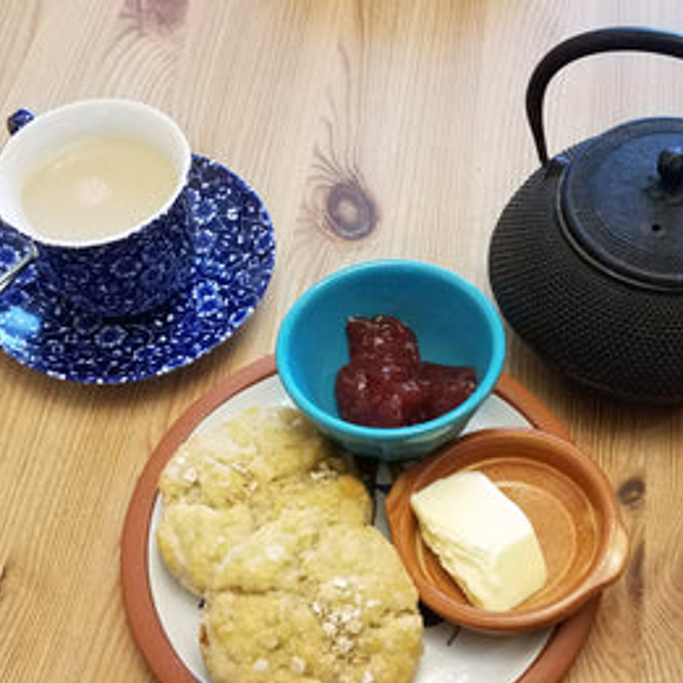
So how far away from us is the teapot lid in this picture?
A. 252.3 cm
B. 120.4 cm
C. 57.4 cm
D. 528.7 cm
C
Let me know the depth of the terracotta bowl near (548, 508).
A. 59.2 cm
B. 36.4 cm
A
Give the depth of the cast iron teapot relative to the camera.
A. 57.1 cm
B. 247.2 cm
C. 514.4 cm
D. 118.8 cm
A
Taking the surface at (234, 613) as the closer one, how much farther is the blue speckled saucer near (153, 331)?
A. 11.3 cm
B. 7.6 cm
A
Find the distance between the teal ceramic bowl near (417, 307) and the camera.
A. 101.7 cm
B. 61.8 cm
B
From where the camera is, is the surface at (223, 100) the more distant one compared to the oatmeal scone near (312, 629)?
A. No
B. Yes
B
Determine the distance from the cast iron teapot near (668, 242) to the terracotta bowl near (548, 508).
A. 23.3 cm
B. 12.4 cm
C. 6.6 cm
B
